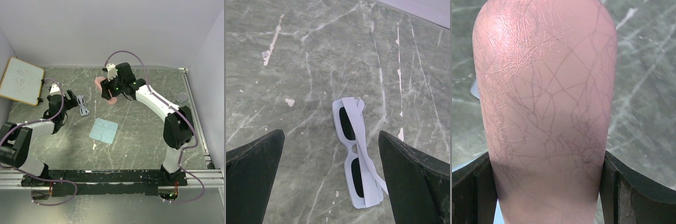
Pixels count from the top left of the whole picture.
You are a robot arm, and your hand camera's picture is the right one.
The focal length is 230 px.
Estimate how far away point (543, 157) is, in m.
0.107
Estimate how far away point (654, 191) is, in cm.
7.8
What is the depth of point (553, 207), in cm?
12.2
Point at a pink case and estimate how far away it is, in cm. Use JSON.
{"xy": [546, 104], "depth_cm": 9.6}
